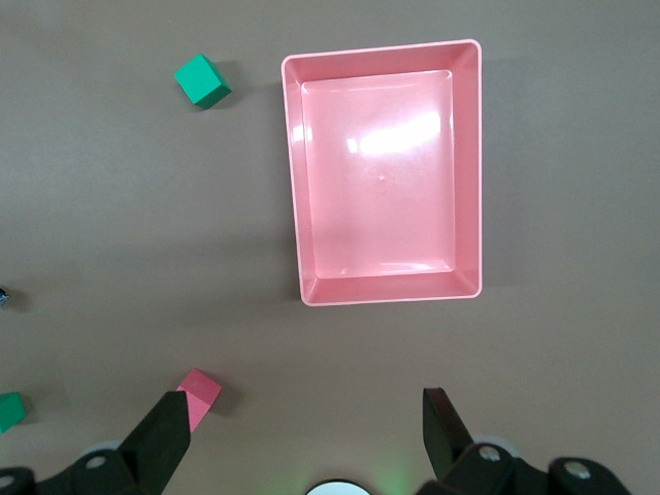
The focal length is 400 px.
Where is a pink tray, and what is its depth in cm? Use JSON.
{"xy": [384, 121], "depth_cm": 58.2}
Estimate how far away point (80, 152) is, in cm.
62.1
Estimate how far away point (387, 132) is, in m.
0.58
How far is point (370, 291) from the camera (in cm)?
57.0
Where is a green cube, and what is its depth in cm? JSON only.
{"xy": [200, 77], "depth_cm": 53.5}
